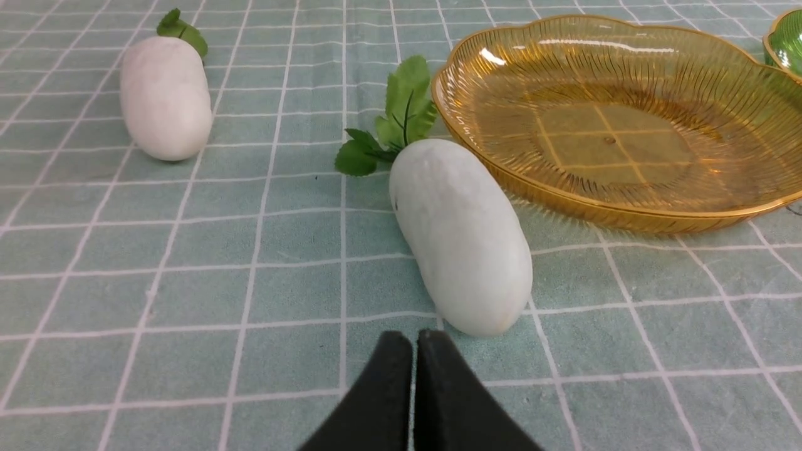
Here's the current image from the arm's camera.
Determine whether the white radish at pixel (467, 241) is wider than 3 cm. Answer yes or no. yes
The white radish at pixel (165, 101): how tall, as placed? around 5.5 cm
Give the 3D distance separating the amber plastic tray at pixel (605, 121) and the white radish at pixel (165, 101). around 29.1 cm
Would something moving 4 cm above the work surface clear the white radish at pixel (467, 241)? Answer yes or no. no
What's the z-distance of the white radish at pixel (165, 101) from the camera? around 34.4 cm
